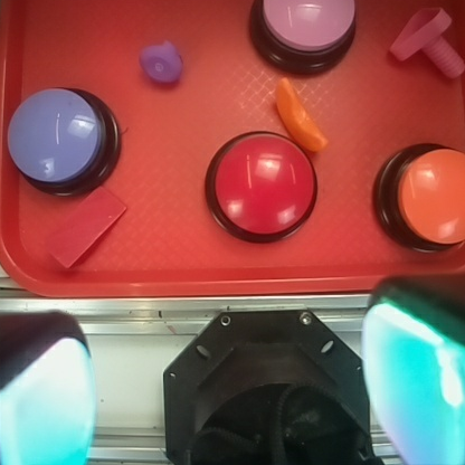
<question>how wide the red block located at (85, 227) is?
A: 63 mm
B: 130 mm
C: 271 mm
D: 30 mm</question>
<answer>D</answer>
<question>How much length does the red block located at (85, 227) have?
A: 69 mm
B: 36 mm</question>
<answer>A</answer>
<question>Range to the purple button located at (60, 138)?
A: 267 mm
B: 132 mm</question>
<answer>A</answer>
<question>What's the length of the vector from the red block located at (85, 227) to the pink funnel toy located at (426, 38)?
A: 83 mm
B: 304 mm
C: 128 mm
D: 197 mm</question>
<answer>B</answer>
